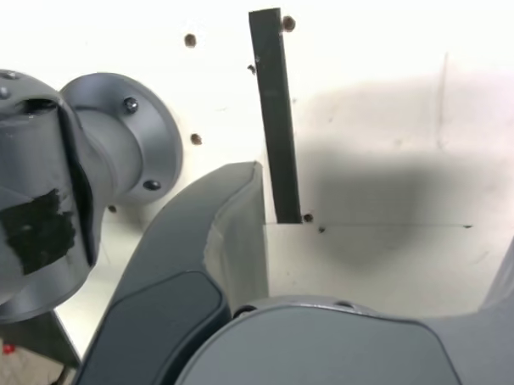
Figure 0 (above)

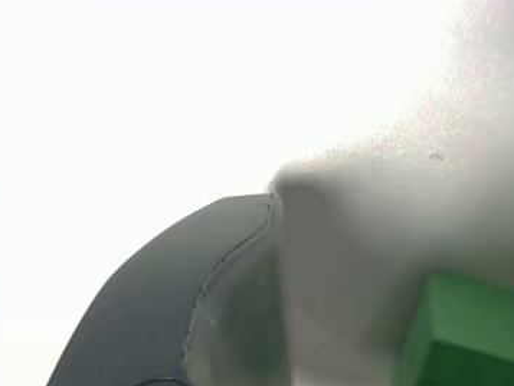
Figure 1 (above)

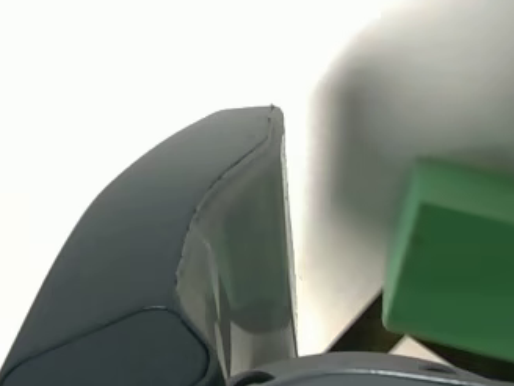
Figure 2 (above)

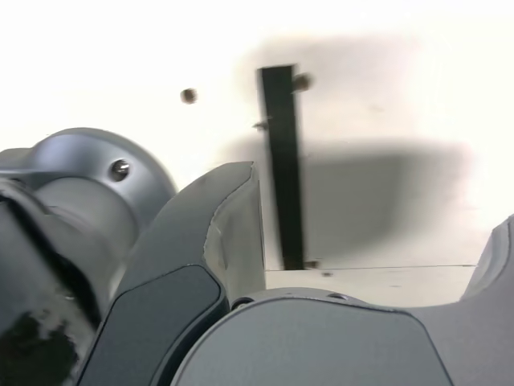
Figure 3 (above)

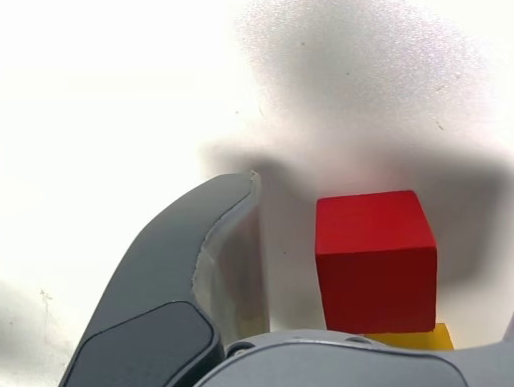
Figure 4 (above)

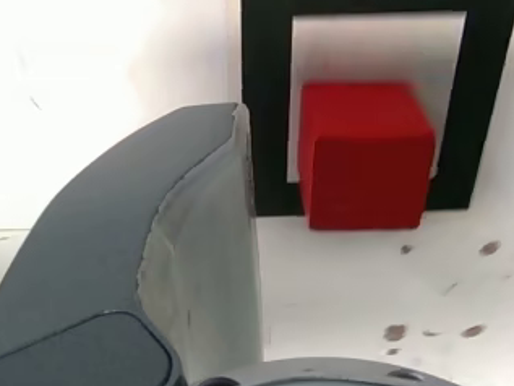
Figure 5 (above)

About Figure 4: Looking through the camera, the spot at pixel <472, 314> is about 18.3 cm away.
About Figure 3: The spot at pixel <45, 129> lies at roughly 19.5 cm from the camera.
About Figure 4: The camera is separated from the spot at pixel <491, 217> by 15.8 cm.
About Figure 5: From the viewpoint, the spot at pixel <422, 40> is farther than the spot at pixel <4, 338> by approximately 15.2 cm.
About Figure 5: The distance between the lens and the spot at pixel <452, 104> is 24.3 cm.
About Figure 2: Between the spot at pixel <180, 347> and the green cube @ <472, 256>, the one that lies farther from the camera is the green cube @ <472, 256>.
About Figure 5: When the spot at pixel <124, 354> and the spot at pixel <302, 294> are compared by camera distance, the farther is the spot at pixel <302, 294>.
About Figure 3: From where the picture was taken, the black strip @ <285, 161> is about 19.4 cm away.
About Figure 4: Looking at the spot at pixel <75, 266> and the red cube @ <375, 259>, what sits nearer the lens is the red cube @ <375, 259>.
